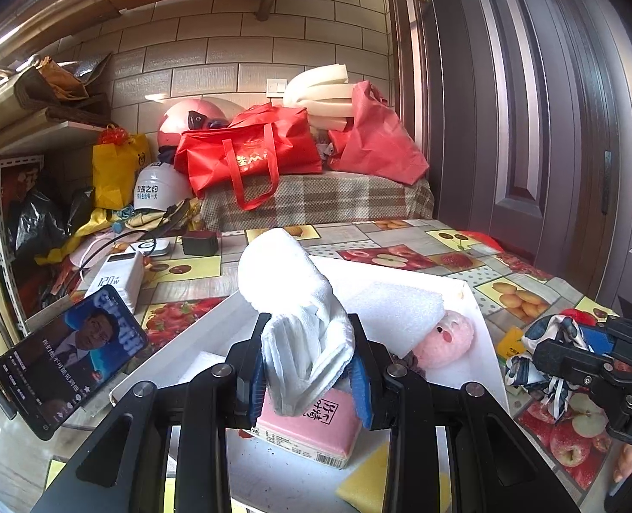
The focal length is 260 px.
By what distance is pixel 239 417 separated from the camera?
2.55 inches

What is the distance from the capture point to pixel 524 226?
2.163 feet

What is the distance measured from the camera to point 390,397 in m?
0.07

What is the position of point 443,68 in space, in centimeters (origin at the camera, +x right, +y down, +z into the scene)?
(45.4, -65.8, 67.3)

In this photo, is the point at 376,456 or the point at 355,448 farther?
the point at 355,448

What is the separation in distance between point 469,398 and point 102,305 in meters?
0.28

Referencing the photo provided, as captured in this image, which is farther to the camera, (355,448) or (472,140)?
(472,140)

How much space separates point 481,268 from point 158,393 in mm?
520

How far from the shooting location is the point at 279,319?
0.315ft

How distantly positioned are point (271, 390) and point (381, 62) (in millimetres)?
1328

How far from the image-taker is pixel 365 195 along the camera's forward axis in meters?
0.77

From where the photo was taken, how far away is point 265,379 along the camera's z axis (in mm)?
88

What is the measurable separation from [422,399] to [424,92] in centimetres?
103.7

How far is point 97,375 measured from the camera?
0.15 metres

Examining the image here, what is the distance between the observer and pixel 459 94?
2.367 feet

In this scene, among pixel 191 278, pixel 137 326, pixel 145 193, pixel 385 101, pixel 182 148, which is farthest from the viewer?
pixel 385 101

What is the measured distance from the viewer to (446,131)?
754 mm

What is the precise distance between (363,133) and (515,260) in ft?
1.77

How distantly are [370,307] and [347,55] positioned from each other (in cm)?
116.4

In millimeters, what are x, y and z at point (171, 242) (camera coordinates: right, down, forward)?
(-299, -29, 489)

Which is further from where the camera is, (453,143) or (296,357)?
(453,143)

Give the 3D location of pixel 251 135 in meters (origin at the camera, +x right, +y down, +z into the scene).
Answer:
(-0.174, -0.331, 0.656)

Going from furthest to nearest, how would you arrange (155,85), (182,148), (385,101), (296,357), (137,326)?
(385,101) > (155,85) > (182,148) > (137,326) > (296,357)
